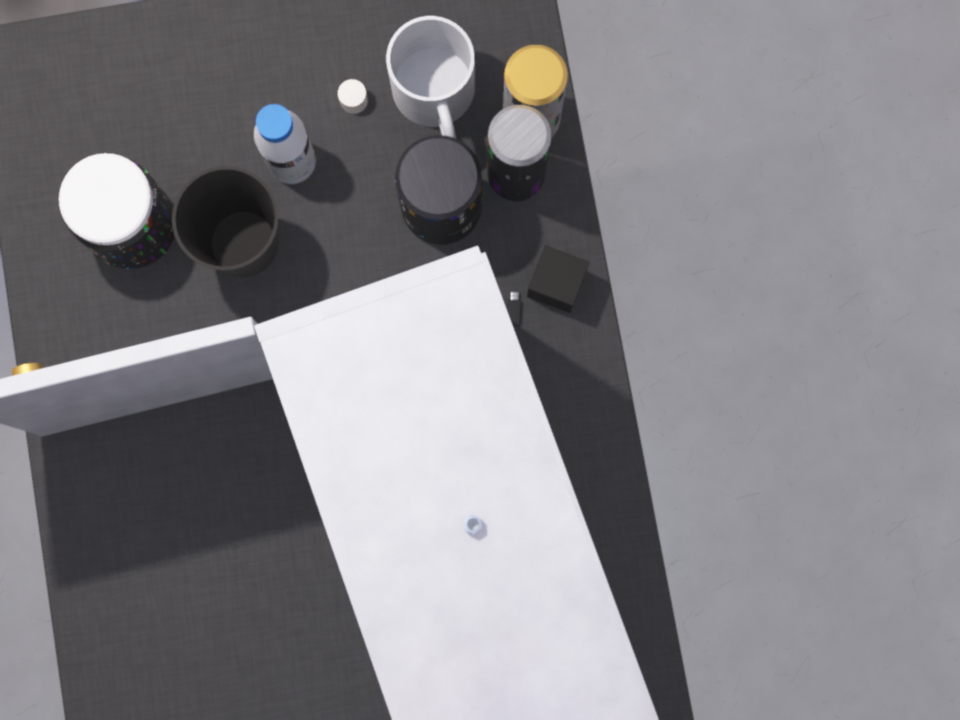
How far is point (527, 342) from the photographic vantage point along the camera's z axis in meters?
1.411

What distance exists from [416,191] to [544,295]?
0.152 meters

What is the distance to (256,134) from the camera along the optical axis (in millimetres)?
1339

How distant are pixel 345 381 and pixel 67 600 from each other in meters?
0.395

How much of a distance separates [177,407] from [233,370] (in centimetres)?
12.3

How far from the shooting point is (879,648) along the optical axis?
7.433 feet

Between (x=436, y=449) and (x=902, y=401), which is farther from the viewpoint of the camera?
(x=902, y=401)

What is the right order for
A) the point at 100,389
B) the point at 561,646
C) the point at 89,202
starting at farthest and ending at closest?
the point at 89,202 > the point at 100,389 > the point at 561,646

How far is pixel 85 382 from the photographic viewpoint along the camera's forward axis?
1.190 metres

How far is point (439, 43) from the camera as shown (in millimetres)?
1429

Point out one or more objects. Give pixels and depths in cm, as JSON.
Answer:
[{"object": "can", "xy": [439, 189], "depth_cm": 131.8}, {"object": "cube", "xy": [557, 279], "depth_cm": 137.6}]

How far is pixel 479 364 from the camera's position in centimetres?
116.8

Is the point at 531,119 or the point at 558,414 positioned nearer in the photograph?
the point at 531,119

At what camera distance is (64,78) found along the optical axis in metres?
1.445

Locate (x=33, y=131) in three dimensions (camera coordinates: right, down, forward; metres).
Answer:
(-0.413, -0.212, 1.439)

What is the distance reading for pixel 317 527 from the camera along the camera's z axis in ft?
4.558

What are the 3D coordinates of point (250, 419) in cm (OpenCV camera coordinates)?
(-20.7, 5.4, 140.2)

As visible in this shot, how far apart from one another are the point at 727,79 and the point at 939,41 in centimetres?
33.3
